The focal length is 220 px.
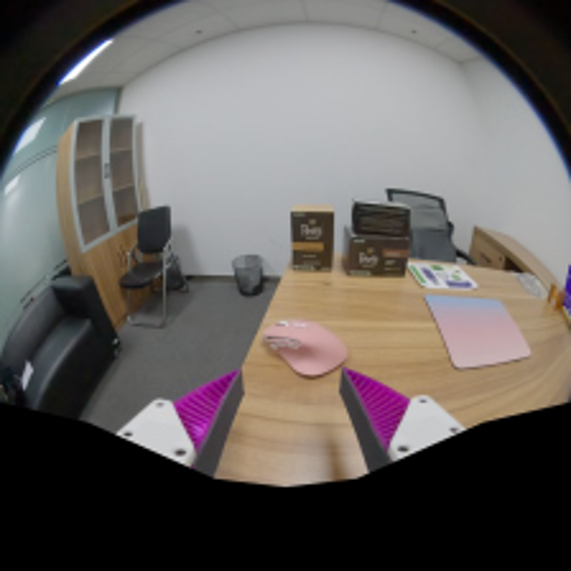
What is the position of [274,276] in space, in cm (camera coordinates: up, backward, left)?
(7.5, -197.7, 10.6)

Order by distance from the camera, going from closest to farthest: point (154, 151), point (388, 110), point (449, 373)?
point (449, 373)
point (388, 110)
point (154, 151)

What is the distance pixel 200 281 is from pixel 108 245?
100.4 centimetres

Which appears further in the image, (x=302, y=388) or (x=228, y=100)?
(x=228, y=100)

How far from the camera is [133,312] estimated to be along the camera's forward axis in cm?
164.1

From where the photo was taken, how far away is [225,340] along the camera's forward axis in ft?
4.558

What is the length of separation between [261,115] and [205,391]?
1.815m

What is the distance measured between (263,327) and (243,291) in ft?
4.885

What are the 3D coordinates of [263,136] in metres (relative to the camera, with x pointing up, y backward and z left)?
(1.122, -1.409, 0.167)

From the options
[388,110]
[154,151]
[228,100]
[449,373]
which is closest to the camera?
[449,373]

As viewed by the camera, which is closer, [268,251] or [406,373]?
[406,373]

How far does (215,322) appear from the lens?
1.548 meters

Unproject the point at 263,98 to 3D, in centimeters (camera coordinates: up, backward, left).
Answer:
(142.9, -123.9, 16.9)

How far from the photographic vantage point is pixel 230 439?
0.194 m

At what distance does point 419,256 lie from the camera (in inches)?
40.39

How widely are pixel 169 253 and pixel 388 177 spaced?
185.7cm

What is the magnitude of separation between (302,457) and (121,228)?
6.675ft

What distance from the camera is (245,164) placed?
1.538 meters

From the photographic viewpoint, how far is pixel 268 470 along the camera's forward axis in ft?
0.529

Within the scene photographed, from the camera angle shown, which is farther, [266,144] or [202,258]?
[202,258]

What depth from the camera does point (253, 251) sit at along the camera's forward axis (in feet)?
6.188

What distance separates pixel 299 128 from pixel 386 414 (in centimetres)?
174.9

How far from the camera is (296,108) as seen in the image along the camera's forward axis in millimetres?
1260
